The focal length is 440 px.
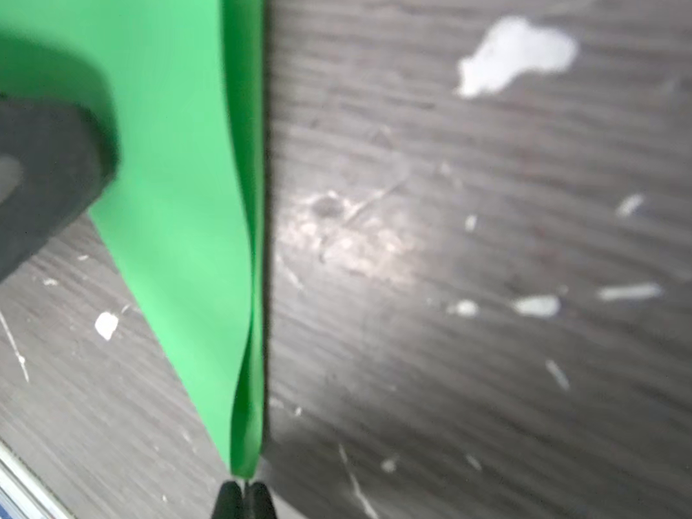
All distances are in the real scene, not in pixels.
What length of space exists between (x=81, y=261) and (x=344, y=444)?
0.077m

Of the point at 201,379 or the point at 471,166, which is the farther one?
the point at 201,379

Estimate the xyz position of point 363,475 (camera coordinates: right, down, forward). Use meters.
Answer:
(0.002, 0.038, 0.084)

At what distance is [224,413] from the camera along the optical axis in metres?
0.087

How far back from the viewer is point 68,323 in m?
0.115

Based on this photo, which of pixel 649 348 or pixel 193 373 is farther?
pixel 193 373

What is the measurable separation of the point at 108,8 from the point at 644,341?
0.277ft

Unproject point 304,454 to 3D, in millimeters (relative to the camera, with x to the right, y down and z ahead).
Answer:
(-9, 37, 90)

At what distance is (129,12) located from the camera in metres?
0.062

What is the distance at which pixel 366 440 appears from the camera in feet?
0.266

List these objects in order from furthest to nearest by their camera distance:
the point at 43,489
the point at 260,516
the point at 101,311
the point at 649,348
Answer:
the point at 43,489, the point at 101,311, the point at 260,516, the point at 649,348

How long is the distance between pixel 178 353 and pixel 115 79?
0.054m

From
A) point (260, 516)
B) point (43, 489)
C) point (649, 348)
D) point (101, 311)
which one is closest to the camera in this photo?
point (649, 348)

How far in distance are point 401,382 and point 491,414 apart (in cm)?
1.3

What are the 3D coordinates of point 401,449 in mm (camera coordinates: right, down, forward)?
(8, 30, 78)

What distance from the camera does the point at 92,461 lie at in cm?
13.9

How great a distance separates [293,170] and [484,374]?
0.129ft

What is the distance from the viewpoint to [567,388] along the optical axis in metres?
0.063

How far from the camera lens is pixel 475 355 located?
0.219 ft

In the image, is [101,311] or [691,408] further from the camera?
[101,311]

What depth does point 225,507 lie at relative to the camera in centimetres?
8.0

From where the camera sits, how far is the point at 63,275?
108 millimetres
